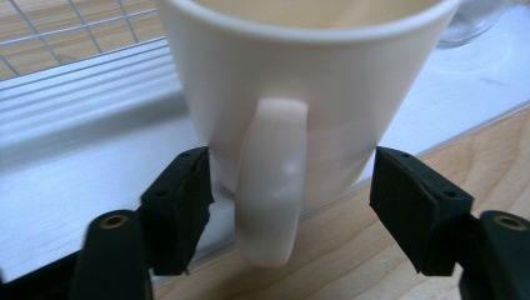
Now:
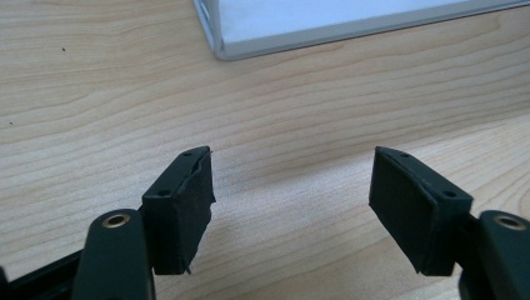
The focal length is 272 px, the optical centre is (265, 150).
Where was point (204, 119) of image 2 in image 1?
out of view
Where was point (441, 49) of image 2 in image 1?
[323, 261]
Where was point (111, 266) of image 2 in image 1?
on the gripper
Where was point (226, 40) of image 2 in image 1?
out of view
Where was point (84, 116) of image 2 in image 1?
out of view
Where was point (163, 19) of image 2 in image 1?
out of view
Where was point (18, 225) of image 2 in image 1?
out of view
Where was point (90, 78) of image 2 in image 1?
out of view
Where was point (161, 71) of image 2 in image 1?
out of view
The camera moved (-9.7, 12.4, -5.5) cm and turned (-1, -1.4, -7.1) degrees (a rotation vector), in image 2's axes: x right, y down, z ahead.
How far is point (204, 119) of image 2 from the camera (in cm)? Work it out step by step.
In image 1: out of view, so can't triangulate
Estimated depth: about 14.4 cm
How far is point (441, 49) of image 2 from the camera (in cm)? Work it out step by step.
In image 1: (323, 261)
Lens distortion: small
With the camera's turn undone = (323, 261) rotated by (1, 1.4, 7.1) degrees = (316, 263)
Parallax in y = 263 - 49 = 214 px
Pixels from centre = 263 - 150 = 113 px
Depth = (focal length * move down - pixels from centre * move ahead) / parallax = (272 * 12.4 - 113 * (-5.5)) / 214 = (3372.8 - (-621.5)) / 214 = 3994.3 / 214 = 18.7 cm
